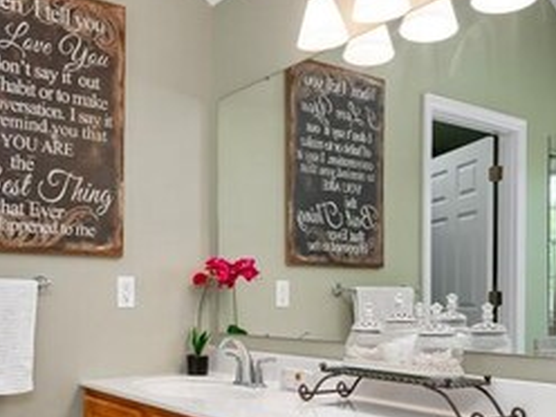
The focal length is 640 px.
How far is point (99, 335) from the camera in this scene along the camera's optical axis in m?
2.29

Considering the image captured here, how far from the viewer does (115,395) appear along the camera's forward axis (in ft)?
6.56

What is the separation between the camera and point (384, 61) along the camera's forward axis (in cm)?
215

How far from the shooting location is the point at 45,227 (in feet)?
7.14

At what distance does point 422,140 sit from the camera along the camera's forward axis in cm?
203

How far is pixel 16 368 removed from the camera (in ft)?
6.54

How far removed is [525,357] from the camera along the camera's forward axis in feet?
5.47

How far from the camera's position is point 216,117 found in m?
2.71

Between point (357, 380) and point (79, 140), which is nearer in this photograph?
point (357, 380)

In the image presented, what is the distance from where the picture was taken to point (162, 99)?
258 cm

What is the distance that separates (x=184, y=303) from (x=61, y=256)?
1.81ft

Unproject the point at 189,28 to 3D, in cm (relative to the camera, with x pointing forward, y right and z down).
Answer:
(272, -38, -71)

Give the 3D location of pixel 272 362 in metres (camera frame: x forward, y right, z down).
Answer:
(2.30, -0.03, 0.56)

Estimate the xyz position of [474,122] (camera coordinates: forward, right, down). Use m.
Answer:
(1.91, 0.53, -0.22)

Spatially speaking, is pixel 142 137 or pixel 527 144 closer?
pixel 527 144

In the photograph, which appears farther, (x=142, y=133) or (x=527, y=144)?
(x=142, y=133)

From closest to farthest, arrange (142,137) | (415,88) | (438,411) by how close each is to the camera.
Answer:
(438,411), (415,88), (142,137)

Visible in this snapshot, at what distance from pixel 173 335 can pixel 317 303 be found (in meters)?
0.61

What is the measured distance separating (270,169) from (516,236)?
39.5 inches

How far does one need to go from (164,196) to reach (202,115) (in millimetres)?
391

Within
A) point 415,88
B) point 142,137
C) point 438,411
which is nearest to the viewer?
point 438,411

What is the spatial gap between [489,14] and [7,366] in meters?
1.77

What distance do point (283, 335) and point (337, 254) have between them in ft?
1.27
